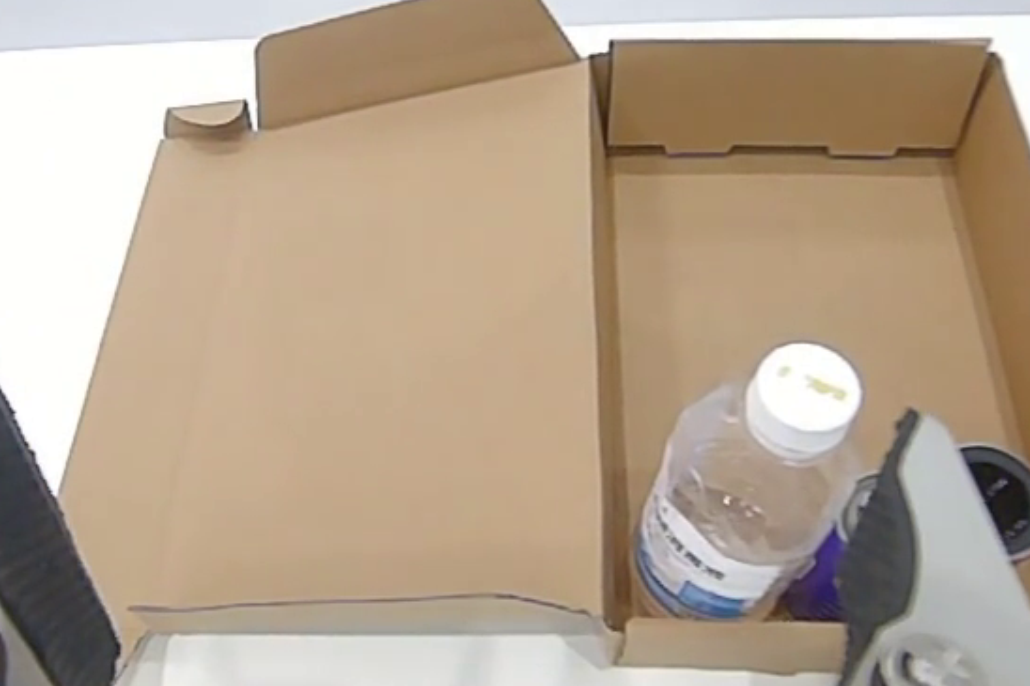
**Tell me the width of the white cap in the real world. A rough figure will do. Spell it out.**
Thirty millimetres

